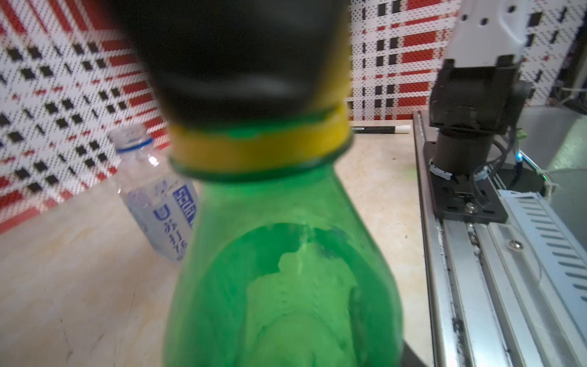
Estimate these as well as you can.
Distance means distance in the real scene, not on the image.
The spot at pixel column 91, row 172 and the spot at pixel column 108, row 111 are 163 millimetres apart.
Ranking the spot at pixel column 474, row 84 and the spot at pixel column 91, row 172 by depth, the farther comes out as the spot at pixel column 91, row 172.
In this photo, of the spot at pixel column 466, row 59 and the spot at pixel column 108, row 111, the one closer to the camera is the spot at pixel column 466, row 59.
